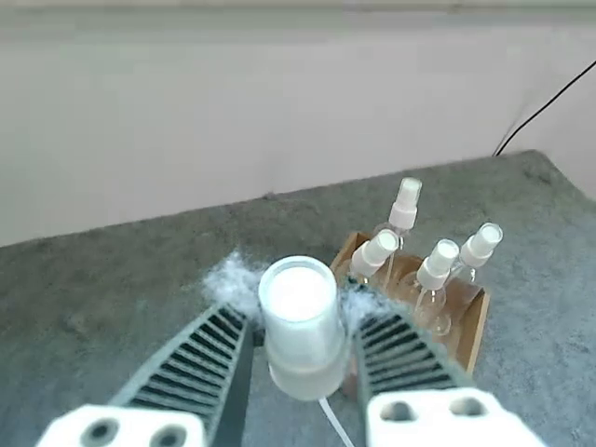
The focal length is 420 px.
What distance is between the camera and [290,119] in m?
0.472

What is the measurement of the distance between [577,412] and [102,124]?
0.512 metres

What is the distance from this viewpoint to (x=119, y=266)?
0.445 metres

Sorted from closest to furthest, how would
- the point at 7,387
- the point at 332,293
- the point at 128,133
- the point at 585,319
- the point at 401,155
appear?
the point at 332,293 → the point at 7,387 → the point at 128,133 → the point at 585,319 → the point at 401,155

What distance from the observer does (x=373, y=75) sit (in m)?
0.474

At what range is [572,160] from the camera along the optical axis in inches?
29.45

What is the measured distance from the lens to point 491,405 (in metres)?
0.076

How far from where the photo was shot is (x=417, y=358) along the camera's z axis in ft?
0.309

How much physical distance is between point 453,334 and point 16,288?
438 millimetres

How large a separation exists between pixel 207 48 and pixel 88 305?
0.267 metres

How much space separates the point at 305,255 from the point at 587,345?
0.309 m

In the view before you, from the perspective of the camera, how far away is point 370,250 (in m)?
0.331

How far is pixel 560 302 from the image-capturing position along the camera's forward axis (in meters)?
0.474

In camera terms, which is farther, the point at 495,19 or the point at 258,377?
the point at 495,19

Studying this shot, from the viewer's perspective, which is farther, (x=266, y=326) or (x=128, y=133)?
(x=128, y=133)

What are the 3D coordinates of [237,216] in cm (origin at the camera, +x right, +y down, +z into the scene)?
(-7.4, -0.7, 51.6)

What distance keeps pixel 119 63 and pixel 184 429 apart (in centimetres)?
35.7

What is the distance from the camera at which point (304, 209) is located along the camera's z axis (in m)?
0.537

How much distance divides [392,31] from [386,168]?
7.99 inches

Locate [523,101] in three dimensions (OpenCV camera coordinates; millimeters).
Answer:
(323, -173, 605)

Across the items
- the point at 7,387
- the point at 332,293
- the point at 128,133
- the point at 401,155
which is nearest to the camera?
the point at 332,293

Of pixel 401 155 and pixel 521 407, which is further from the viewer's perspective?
pixel 401 155

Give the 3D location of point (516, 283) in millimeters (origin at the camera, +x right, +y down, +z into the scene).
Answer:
(252, 71, 488)
